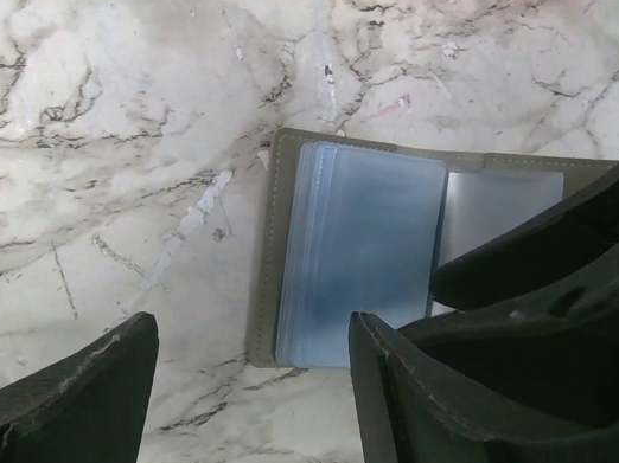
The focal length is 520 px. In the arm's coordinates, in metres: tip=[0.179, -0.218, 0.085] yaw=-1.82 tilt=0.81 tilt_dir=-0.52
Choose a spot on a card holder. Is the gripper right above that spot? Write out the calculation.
Card holder: pixel (381, 209)
Where the gripper would land: (213, 287)
Offset right in the picture ≈ 0.068 m
Offset up in the picture ≈ 0.033 m
Picture right, in the arm's axes = (cos(yaw), sin(yaw)) = (cos(-1.82), sin(-1.82)) = (-0.247, -0.969)
Picture up, in the arm's axes = (-sin(yaw), cos(yaw)) = (0.969, -0.247)
Move = offset right * picture right + offset up * picture up = 0.068 * (-0.247, -0.969) + 0.033 * (0.969, -0.247) = (0.015, -0.074) m
Target = tip + move = (0.179, -0.218) + (0.015, -0.074) = (0.194, -0.292) m
Distance to move = sqrt(0.015^2 + (-0.074)^2) = 0.076 m
Lined up (within 0.02 m)? 0.076 >= 0.02, so no
